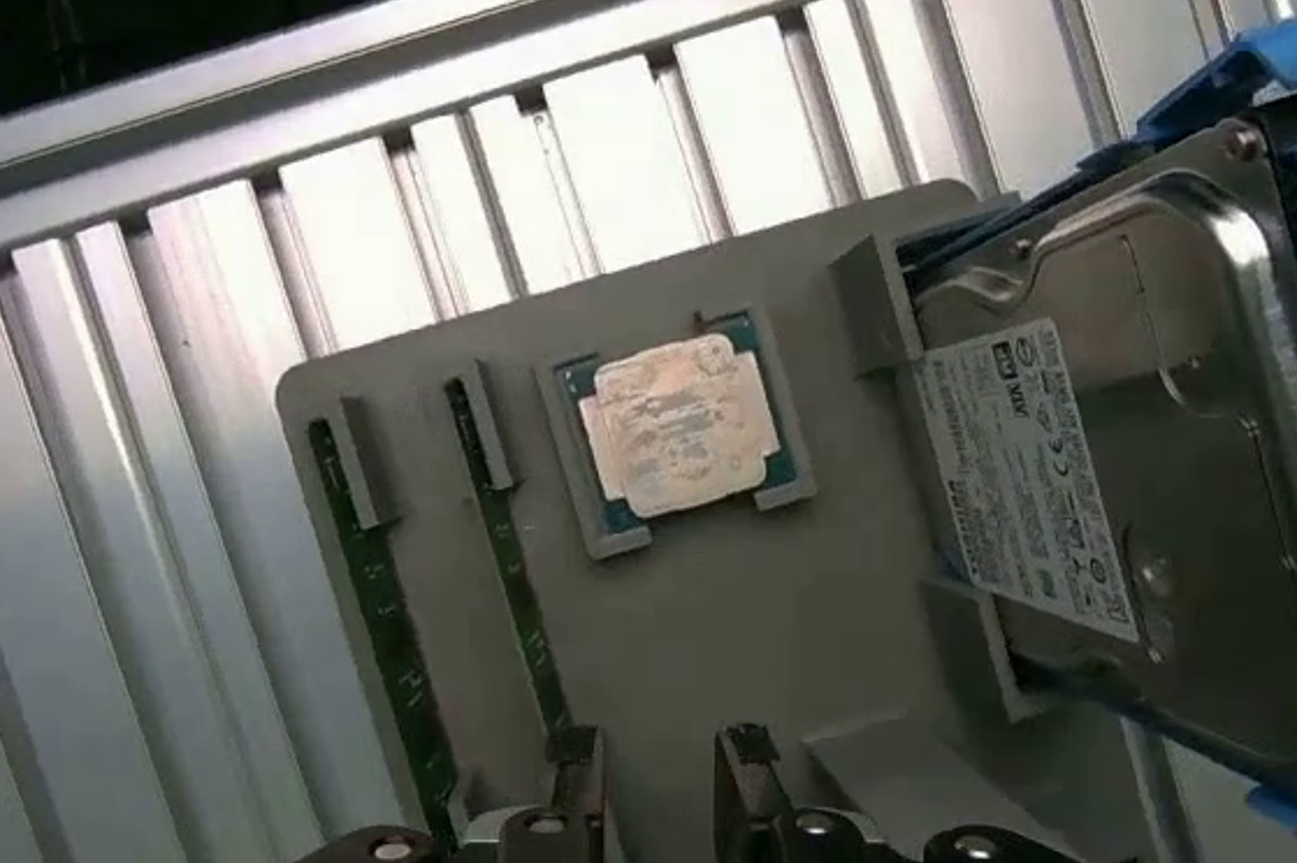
Q: The square silver processor chip at (680, 434): how wide (inches)? Roughly is fine. Tell me briefly.
A: Around 2 inches, I'd say.
